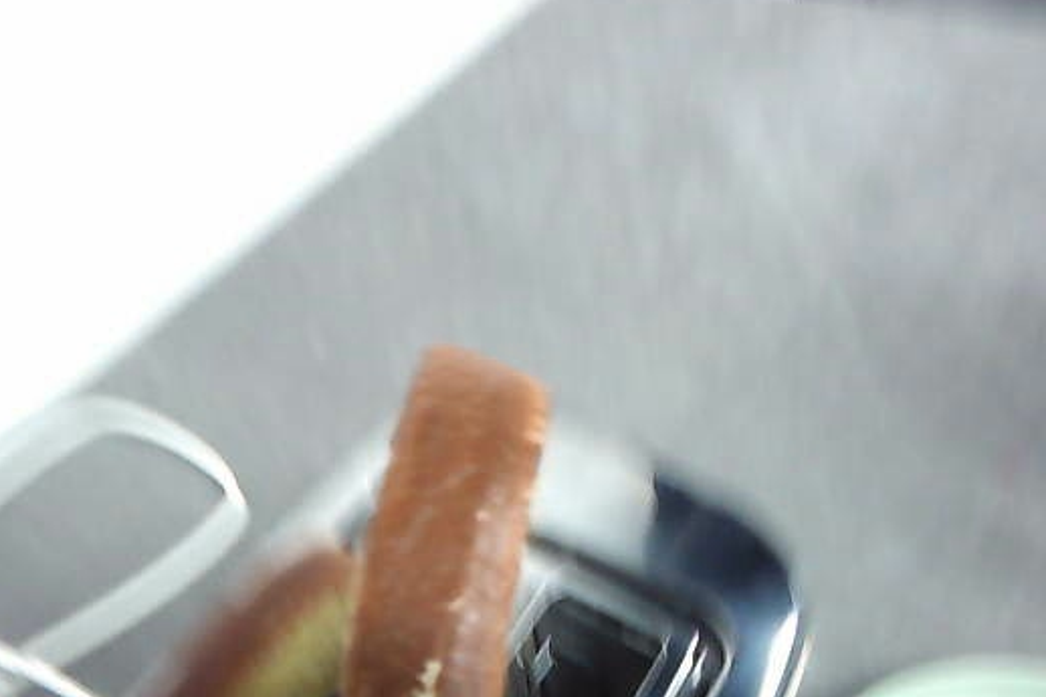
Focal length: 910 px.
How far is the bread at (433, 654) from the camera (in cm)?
8.1
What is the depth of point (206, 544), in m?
0.54
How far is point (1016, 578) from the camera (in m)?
0.45
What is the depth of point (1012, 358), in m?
0.54
